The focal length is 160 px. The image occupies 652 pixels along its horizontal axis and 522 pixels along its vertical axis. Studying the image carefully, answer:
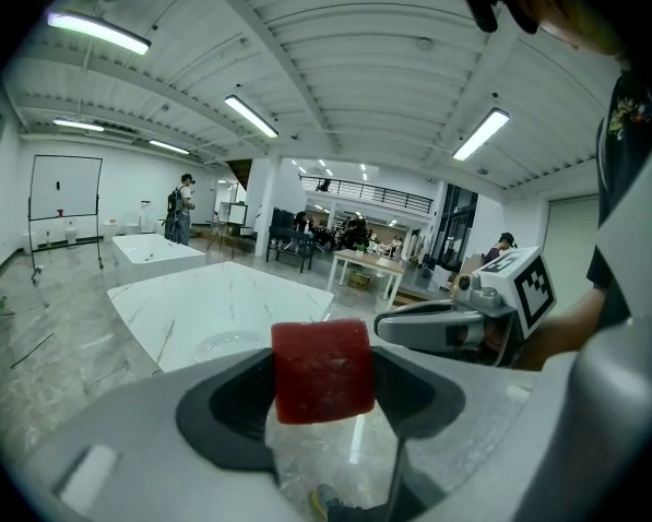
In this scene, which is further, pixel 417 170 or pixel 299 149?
pixel 299 149

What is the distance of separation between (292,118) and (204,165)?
394.3 cm

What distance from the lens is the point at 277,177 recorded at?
3.901m

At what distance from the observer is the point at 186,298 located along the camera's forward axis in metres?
0.476

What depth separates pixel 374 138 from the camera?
2.655 meters

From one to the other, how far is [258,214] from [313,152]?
2331 millimetres

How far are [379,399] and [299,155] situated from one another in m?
4.365

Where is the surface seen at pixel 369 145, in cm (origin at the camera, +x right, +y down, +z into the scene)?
(90.5, -236.8, 296.6)

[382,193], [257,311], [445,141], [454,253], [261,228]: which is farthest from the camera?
[382,193]

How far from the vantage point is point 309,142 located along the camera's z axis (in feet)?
10.667

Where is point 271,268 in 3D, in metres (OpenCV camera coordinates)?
(-1.177, 0.151, 3.444)

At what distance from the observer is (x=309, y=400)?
0.296 feet

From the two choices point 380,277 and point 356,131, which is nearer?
point 356,131

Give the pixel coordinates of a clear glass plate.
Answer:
(222, 347)

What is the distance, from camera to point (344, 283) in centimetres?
345.4

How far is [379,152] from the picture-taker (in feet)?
9.994

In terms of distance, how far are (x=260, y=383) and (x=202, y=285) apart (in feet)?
2.335

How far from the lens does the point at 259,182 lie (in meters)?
4.291
